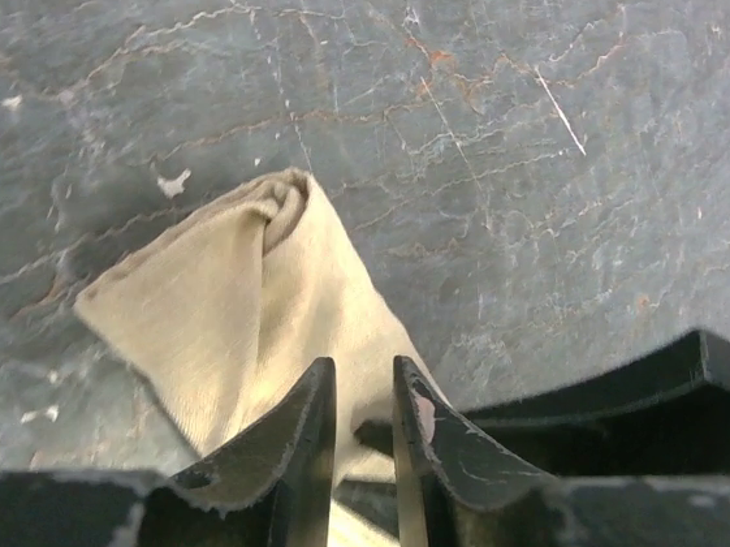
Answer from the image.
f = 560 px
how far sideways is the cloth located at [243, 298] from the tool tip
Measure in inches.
Roughly 1.4 in to the left.
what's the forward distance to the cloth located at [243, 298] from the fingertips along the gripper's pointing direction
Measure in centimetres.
I'd say 2.9 cm.
